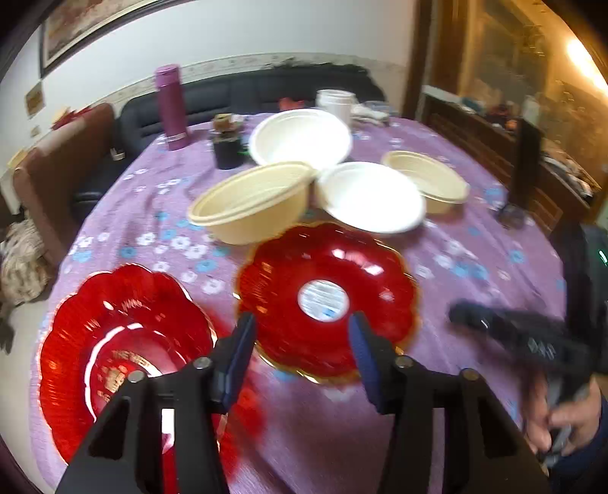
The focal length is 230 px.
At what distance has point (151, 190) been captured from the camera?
334mm

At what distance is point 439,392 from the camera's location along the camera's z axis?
62mm

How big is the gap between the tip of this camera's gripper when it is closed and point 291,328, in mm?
71

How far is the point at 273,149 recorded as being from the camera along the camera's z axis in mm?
355

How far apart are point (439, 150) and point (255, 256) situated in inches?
21.52

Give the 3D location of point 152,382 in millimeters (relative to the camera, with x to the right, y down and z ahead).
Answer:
(-57, 48, 65)

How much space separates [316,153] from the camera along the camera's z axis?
0.379 m

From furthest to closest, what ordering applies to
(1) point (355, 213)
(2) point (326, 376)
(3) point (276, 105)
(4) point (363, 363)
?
(3) point (276, 105) > (1) point (355, 213) > (2) point (326, 376) > (4) point (363, 363)

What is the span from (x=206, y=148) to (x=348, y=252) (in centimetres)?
41.8

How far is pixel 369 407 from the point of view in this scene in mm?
149

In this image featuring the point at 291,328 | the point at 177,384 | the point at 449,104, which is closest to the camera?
the point at 177,384

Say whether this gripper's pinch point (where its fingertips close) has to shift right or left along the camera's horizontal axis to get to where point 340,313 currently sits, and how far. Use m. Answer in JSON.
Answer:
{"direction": "right", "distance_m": 0.034}

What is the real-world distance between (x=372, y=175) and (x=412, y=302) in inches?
7.49

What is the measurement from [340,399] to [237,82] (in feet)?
5.195

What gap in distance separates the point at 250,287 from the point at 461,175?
1.642 feet

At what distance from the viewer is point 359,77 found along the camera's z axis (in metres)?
1.229

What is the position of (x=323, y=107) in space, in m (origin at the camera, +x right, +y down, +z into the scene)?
(0.047, -0.340, 0.455)

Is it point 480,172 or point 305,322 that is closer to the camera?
point 305,322

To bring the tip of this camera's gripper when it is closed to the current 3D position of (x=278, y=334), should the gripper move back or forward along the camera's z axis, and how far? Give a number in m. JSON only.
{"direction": "forward", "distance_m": 0.053}

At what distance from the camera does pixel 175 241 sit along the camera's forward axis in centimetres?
26.3

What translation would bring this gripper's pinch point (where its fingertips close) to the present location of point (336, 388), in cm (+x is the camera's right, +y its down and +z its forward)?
(2.6, 6.9, 3.1)

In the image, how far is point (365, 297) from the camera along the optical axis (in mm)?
215

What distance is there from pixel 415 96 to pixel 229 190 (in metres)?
1.740

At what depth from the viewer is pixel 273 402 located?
150 millimetres

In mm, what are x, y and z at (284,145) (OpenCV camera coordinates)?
(-32, -189, 369)

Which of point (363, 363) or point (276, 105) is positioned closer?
point (363, 363)

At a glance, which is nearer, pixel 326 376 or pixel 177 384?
pixel 177 384
